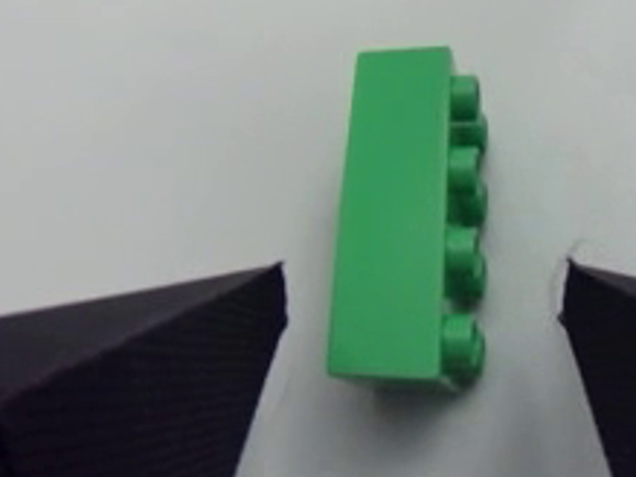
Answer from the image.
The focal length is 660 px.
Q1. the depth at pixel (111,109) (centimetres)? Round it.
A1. about 19 centimetres

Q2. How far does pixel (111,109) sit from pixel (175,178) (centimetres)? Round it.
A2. about 4 centimetres

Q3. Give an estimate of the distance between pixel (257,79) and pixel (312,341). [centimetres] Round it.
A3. about 7 centimetres

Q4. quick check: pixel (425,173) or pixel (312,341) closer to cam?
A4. pixel (425,173)

